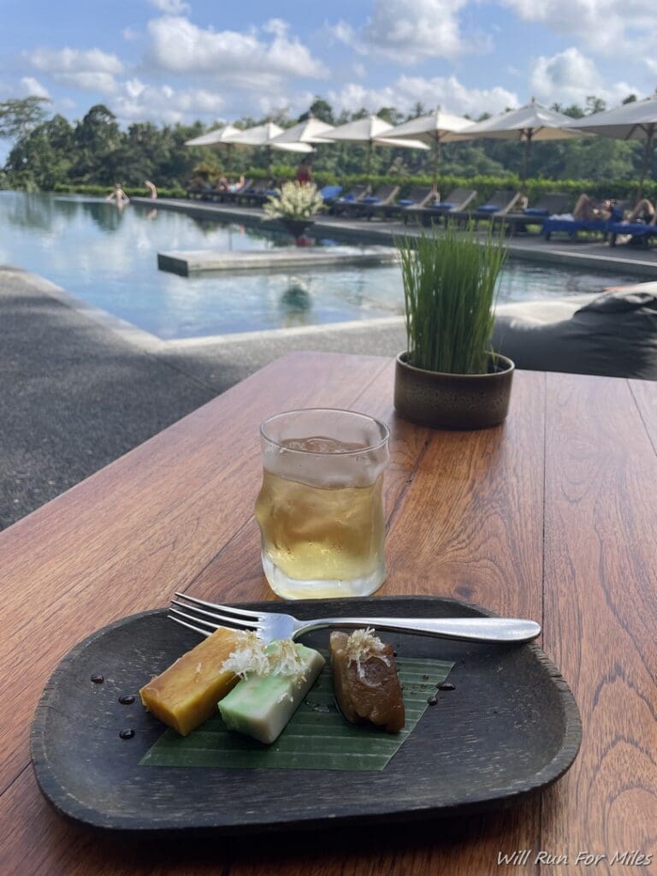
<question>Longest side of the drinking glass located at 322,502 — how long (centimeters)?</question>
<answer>11.3</answer>
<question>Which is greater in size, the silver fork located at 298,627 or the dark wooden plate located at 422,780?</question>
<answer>dark wooden plate</answer>
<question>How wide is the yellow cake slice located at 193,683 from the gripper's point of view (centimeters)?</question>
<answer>2.8</answer>
